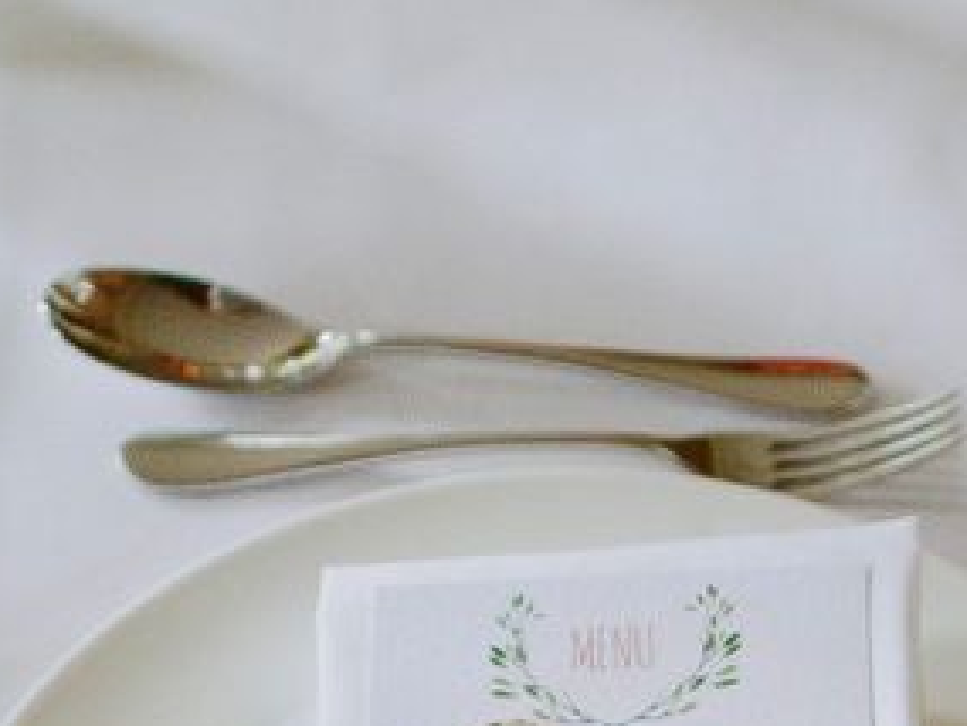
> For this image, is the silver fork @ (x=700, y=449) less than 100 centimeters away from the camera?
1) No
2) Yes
2
